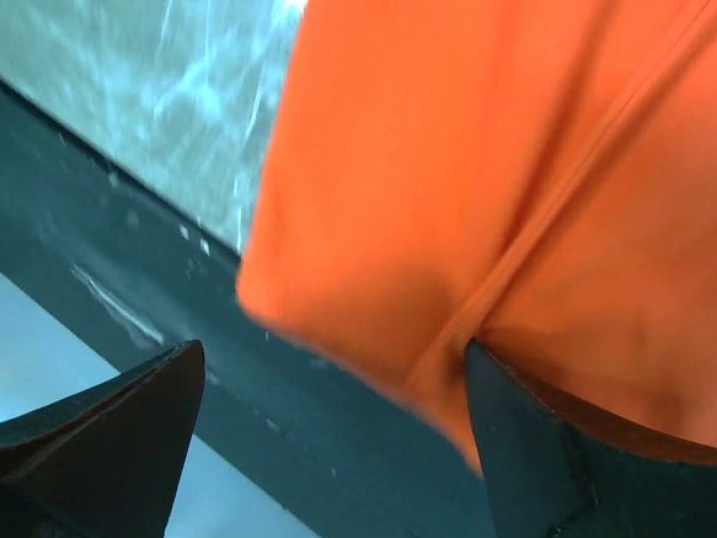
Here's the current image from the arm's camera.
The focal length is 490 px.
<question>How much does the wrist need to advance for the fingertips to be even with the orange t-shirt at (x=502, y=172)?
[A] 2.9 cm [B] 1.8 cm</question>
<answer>[B] 1.8 cm</answer>
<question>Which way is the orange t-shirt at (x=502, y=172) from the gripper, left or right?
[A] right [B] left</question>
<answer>[A] right</answer>
